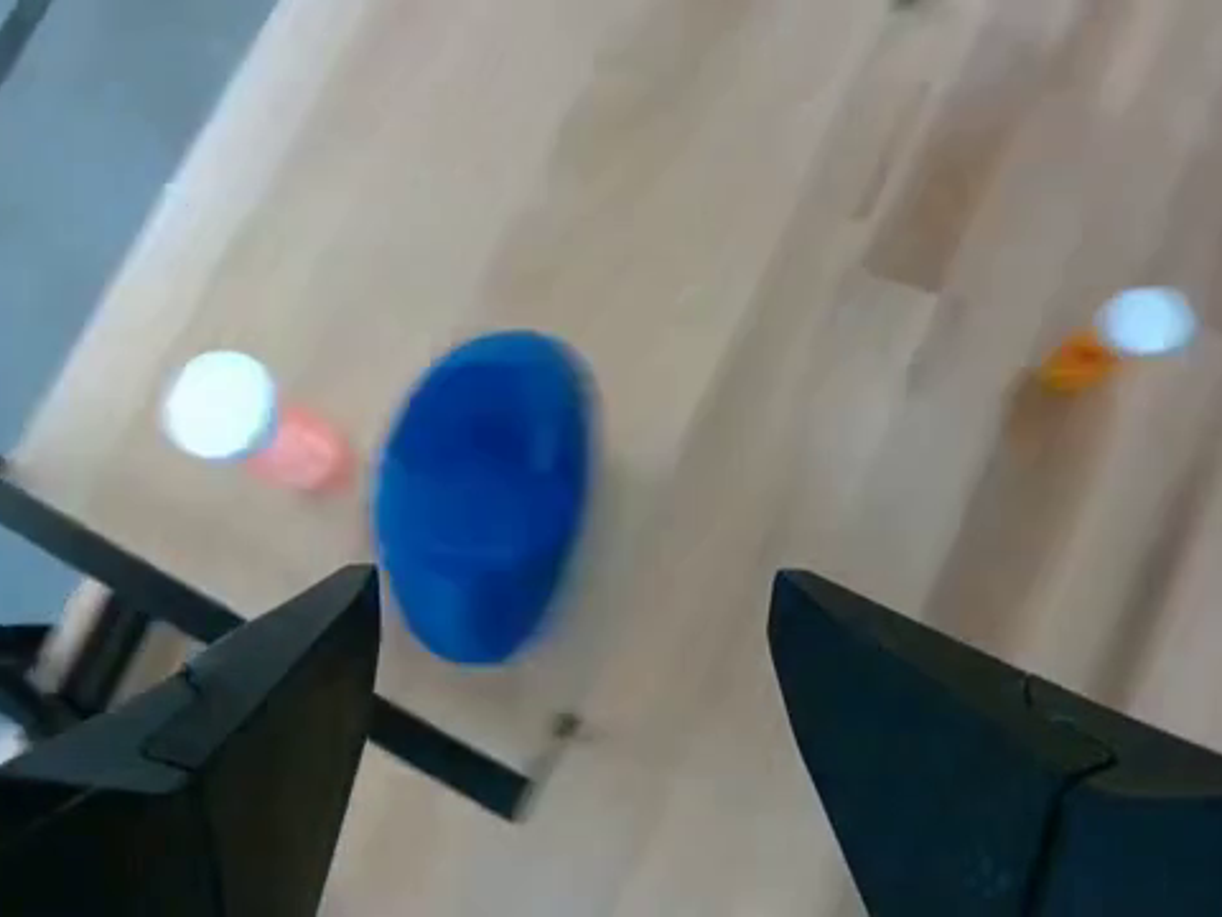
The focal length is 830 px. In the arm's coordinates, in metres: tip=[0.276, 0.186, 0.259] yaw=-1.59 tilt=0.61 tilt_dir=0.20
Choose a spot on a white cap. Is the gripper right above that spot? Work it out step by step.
White cap: at (220, 396)
Spot straight below the gripper: (633, 653)
Gap right in the image ≈ -0.091 m
Gap up in the image ≈ 0.055 m
Image right, in the arm's axes = (cos(yaw), sin(yaw)) = (cos(-1.59), sin(-1.59)) = (-0.019, -1.000)
Image up, in the arm's axes = (-sin(yaw), cos(yaw)) = (1.000, -0.019)
Move = gap right × image right + gap up × image up = -0.091 × (-0.019, -1.000) + 0.055 × (1.000, -0.019) = (0.057, 0.090) m
Target = tip + move = (0.276, 0.186) + (0.057, 0.090) = (0.333, 0.276) m
Length of the move = √(0.057² + 0.090²) = 0.107 m
Lined up (within 0.02 m)? 0.107 ≥ 0.02, so no
